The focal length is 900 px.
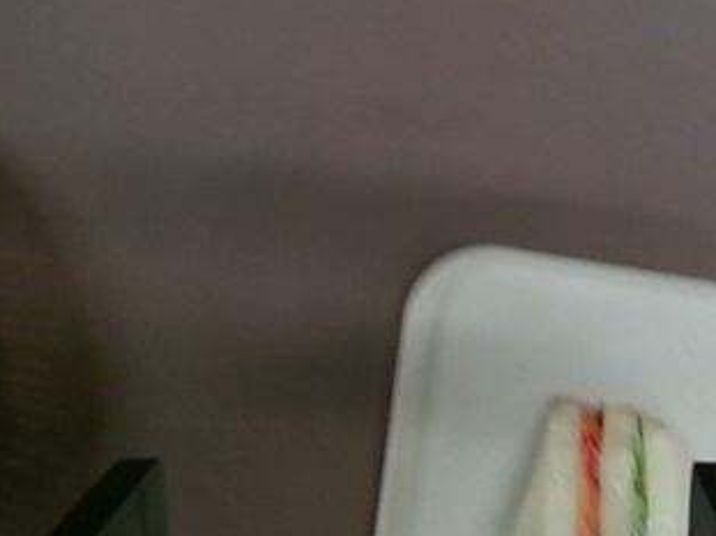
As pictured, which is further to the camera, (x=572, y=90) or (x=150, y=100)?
(x=150, y=100)

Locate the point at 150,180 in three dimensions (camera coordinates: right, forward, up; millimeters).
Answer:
(-83, 382, 37)

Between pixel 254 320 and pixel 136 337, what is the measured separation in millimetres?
52

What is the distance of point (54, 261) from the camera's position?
0.40 meters

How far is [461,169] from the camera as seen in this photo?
0.35 m

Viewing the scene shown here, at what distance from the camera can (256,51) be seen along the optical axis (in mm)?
360

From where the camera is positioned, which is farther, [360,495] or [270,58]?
[360,495]

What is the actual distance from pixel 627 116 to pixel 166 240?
0.19m

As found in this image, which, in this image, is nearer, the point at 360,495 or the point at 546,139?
the point at 546,139

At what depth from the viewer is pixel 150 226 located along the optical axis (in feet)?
1.27

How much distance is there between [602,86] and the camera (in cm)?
32.7

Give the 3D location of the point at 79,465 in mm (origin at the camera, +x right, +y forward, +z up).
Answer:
(-117, 416, -84)

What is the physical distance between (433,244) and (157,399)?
137 millimetres

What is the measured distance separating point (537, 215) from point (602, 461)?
98mm

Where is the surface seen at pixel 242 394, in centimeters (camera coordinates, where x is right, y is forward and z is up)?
(-4.6, 39.0, -5.2)

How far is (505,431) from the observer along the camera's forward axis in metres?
0.36

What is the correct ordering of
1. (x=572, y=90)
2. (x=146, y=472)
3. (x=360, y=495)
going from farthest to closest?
(x=360, y=495) → (x=572, y=90) → (x=146, y=472)

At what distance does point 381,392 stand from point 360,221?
0.231 ft

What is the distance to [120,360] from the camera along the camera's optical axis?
1.317ft

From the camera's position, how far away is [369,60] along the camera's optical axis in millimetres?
349

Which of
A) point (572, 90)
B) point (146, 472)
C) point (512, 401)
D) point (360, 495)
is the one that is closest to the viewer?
point (146, 472)

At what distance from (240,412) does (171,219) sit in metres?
0.09

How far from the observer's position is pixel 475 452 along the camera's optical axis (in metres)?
0.36
